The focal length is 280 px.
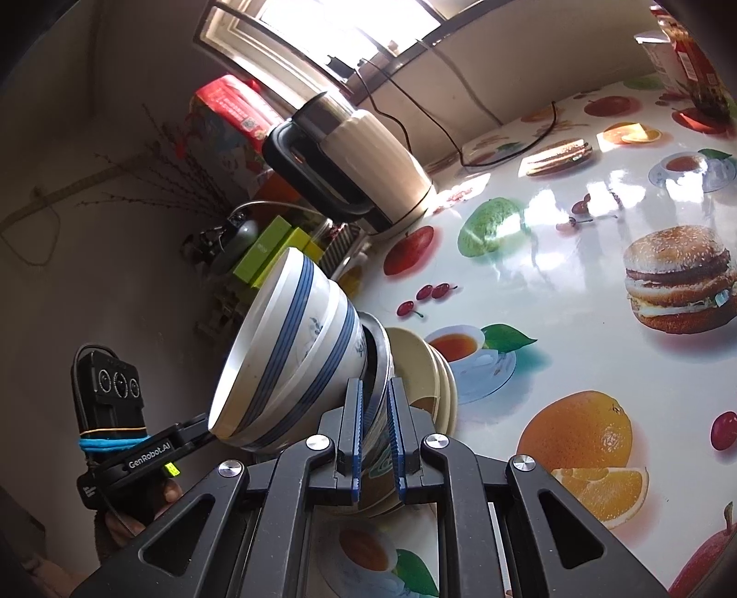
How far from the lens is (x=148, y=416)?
76.1 cm

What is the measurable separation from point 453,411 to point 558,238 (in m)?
0.156

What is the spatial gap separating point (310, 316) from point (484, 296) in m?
0.153

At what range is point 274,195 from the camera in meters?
0.551

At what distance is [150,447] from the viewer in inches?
4.49

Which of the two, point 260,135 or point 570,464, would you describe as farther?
point 260,135

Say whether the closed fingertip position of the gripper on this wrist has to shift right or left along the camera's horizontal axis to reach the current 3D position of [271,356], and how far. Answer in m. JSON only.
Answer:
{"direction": "left", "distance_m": 0.037}

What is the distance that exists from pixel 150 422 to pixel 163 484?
0.949 meters

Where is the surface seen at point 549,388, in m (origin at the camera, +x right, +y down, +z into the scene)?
(0.101, 0.042, 0.131)

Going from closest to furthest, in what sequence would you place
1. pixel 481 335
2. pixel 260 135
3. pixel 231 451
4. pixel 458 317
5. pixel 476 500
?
pixel 476 500, pixel 481 335, pixel 458 317, pixel 260 135, pixel 231 451

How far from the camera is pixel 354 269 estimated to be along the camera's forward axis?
0.443 metres

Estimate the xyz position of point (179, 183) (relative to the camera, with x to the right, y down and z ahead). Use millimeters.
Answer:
(-669, -461, 766)

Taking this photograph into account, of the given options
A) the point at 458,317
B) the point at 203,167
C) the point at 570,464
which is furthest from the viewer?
the point at 203,167

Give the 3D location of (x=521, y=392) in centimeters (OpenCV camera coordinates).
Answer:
(9.0, 4.7, 14.3)

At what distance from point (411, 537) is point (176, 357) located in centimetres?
106.1

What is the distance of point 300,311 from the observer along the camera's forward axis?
0.358ft

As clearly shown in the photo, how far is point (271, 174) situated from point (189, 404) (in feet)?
2.883

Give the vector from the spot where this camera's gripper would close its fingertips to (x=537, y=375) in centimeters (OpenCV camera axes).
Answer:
(9.8, 0.0, 1.2)

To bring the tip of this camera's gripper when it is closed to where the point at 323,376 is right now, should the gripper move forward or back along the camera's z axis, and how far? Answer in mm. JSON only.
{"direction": "back", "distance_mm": 18}

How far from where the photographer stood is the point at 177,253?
2.943 feet

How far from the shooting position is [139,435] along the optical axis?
0.163 meters

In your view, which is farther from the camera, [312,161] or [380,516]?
[312,161]

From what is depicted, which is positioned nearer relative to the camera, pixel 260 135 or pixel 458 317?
pixel 458 317

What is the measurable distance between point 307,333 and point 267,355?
0.059 feet

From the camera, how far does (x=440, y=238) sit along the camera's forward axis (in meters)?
0.311

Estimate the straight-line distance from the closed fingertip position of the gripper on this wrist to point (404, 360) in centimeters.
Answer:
6.8

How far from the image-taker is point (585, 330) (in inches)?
5.15
